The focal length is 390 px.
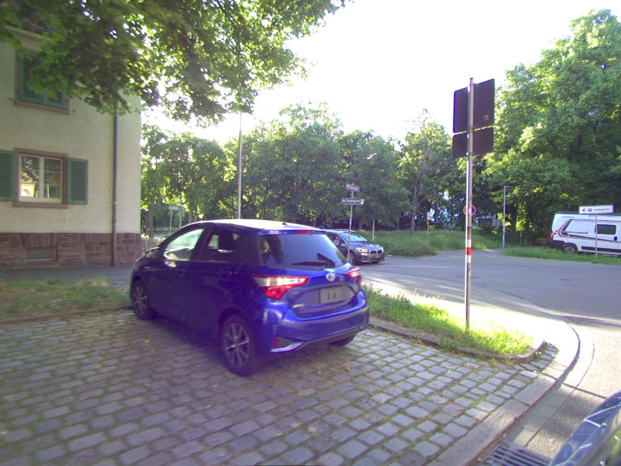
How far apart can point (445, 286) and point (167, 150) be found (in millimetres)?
21021

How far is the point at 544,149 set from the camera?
34.9 metres

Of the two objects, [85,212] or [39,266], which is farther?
[85,212]

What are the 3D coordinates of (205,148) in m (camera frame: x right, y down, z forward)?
(-6.80, -5.24, 24.52)

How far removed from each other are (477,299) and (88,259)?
11.0 meters

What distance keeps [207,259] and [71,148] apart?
9.62 meters

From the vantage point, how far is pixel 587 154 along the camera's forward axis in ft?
107

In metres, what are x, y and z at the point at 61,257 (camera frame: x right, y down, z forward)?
(-7.48, 0.70, 11.12)

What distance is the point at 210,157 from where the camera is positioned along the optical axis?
997 inches

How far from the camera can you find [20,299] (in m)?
5.97

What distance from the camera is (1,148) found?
33.0ft

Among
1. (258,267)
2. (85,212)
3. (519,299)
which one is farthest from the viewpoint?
(85,212)

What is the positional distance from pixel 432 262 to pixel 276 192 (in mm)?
16727

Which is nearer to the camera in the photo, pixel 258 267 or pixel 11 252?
pixel 258 267

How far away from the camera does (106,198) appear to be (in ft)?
39.5

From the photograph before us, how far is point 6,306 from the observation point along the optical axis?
5578mm

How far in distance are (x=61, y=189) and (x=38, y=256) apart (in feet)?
6.66

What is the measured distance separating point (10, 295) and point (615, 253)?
2631cm

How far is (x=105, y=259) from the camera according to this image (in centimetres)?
1202

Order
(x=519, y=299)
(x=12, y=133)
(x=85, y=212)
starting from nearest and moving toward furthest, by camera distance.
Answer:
(x=519, y=299) < (x=12, y=133) < (x=85, y=212)

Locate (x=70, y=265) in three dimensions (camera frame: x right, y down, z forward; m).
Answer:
(-7.28, 0.95, 11.27)

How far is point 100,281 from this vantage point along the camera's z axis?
769 centimetres

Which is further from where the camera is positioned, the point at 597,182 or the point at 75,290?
the point at 597,182
